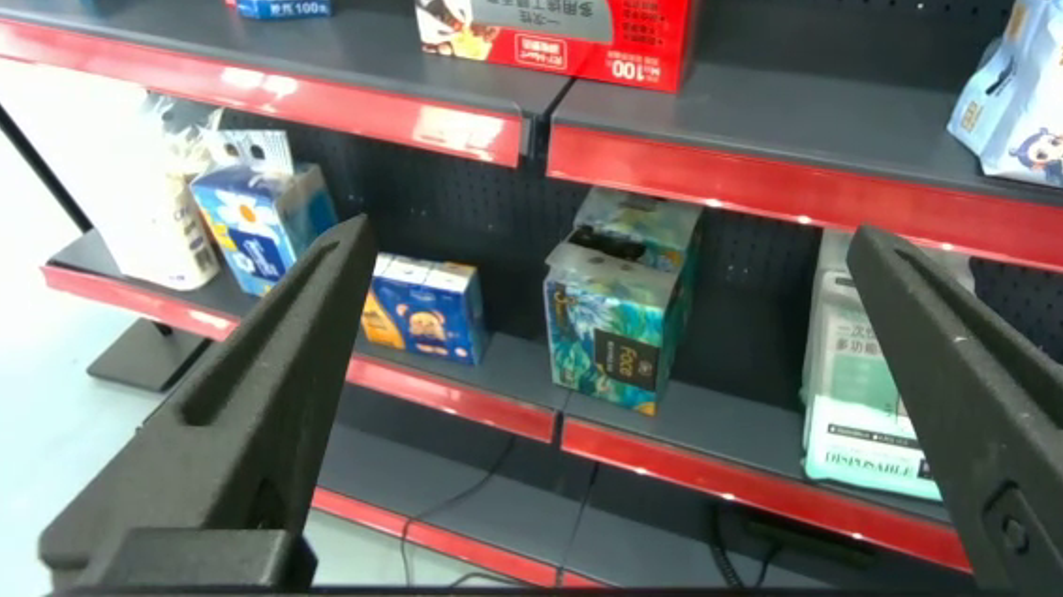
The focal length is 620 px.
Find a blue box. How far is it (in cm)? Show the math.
Location: (267, 209)
Endpoints: (218, 241), (326, 190)
Size in the image = √((326 - 218)² + (241 - 190)²) = 119 px
Physical size ≈ 14.6 cm
Depth = focal length × physical size / size in the image = 620 × 14.6 / 119 = 76.1 cm
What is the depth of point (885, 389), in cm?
66.0
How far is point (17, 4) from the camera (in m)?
0.62
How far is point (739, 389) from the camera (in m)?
0.75
